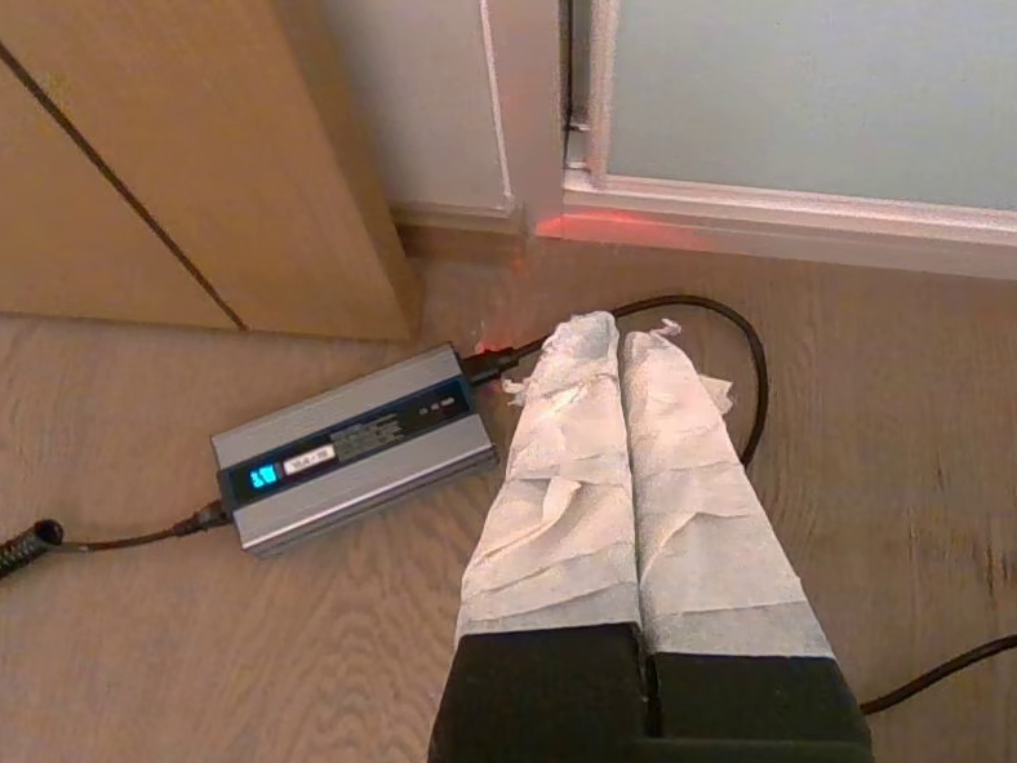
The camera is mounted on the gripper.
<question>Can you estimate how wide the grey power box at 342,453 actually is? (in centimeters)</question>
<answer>10.9 centimeters.</answer>
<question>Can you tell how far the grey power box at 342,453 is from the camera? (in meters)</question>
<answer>0.703 meters.</answer>
